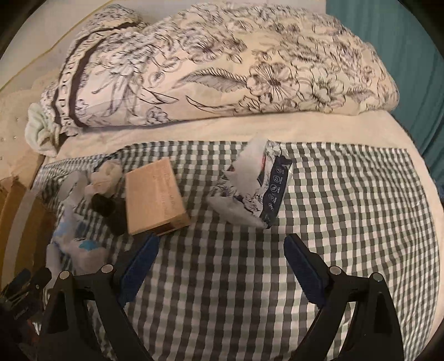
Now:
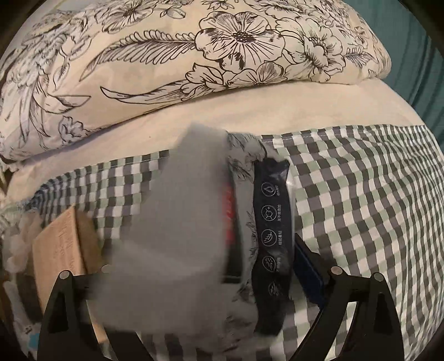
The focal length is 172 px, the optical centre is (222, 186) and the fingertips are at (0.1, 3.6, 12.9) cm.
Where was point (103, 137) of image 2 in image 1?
[178, 126]
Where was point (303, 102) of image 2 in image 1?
[308, 125]
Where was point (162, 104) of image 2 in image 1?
[221, 115]
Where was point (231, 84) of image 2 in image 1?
[263, 110]
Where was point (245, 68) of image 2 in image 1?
[272, 102]
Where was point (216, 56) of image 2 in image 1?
[257, 93]
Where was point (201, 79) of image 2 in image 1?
[247, 105]
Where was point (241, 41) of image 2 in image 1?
[272, 85]
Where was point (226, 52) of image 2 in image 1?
[263, 92]
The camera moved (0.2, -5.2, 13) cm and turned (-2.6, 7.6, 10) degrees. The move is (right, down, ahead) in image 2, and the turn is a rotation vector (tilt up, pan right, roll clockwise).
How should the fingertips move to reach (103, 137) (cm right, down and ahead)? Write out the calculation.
Match in image 1: (178, 126)
Lens distortion: too large to triangulate
Depth by eye ≈ 17.9 cm
Right of the camera ≈ -15.5 cm
Down from the camera ≈ -6.4 cm
Offset = (right, down, depth) - fingertips = (-15.5, -6.4, 17.9) - (0.1, 3.6, 12.9) = (-15.6, -10.0, 5.0) cm
Between the fingers? no
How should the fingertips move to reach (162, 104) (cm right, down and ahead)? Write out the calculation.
Match in image 1: (221, 115)
Lens distortion: too large to triangulate
Depth by eye ≈ 17.7 cm
Right of the camera ≈ -7.1 cm
Down from the camera ≈ -9.6 cm
Offset = (right, down, depth) - fingertips = (-7.1, -9.6, 17.7) - (0.1, 3.6, 12.9) = (-7.2, -13.2, 4.8) cm
Between the fingers? no
